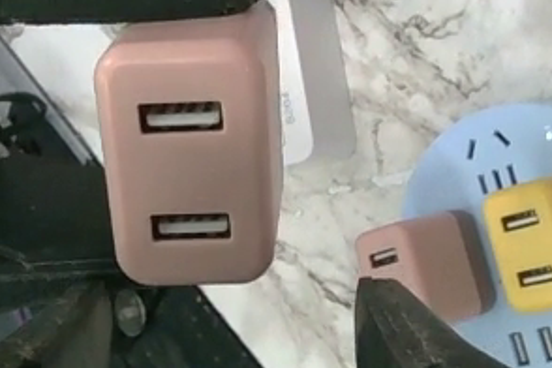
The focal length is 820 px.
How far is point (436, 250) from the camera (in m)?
0.291
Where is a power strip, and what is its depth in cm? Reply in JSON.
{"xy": [522, 141], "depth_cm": 29.9}
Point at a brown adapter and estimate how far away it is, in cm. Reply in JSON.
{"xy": [186, 72], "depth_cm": 11.7}
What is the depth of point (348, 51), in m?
0.386
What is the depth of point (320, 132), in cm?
37.1
